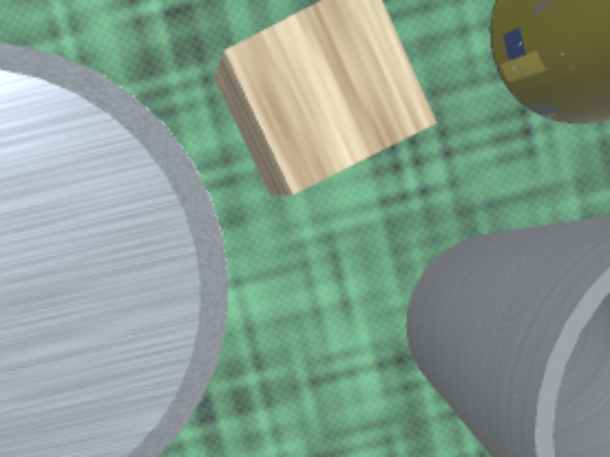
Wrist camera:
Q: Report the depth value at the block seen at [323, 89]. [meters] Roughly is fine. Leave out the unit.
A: 0.18
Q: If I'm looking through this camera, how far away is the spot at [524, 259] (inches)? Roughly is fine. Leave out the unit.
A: 6
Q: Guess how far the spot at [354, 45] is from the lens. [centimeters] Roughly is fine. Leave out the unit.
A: 18
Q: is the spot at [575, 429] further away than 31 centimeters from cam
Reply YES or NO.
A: NO
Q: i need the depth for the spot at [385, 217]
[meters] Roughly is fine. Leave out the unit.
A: 0.22
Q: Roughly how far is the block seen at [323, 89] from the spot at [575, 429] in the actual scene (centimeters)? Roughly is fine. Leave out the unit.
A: 11
